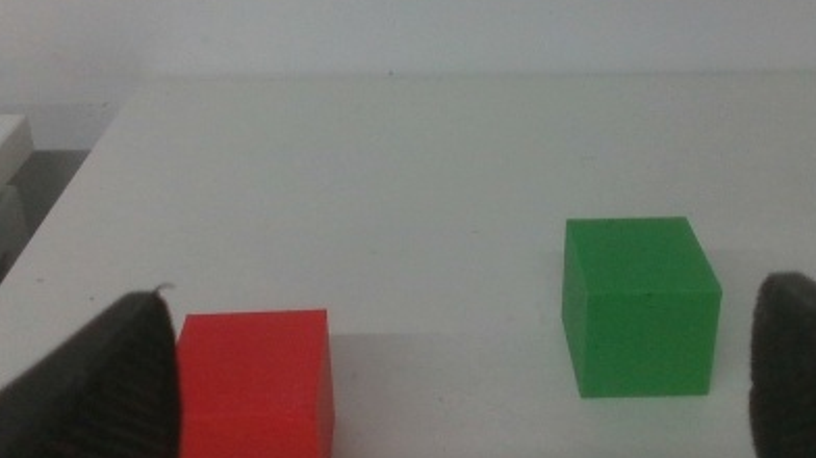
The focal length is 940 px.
For the red cube located at (255, 357) to end up at the green cube located at (638, 277), does it shift right or left?
Answer:
right
In the image, does the red cube located at (255, 357) appear up or down from the green cube located at (638, 277)?
Answer:
down
Say the robot moves its gripper 0.1 m forward in the direction it's pointing. Would the fingertips end up past where they'd be level with the green cube located at (638, 277)? Reply YES or NO.
Answer:
NO
